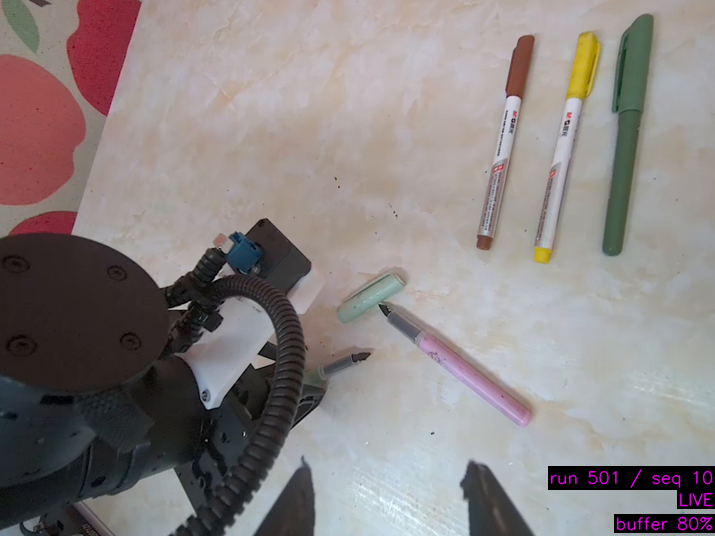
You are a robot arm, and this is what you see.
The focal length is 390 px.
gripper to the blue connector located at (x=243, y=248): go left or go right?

Left.

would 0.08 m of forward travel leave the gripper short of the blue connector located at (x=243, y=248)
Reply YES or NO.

YES.

